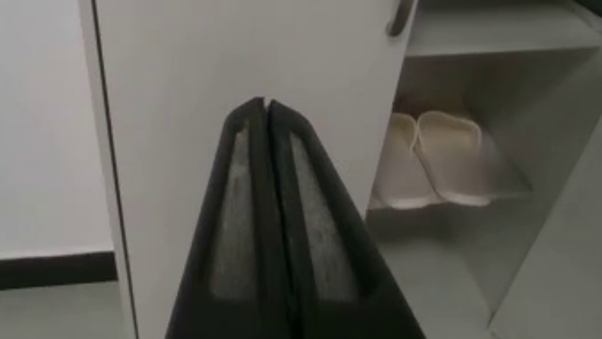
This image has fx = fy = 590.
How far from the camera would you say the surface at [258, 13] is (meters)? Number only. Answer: 0.39
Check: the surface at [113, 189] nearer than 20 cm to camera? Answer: no
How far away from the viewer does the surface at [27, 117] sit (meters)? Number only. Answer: 0.69
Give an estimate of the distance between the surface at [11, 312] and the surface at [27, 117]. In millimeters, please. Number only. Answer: 339
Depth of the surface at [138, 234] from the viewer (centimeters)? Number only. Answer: 49
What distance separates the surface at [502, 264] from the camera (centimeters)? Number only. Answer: 78
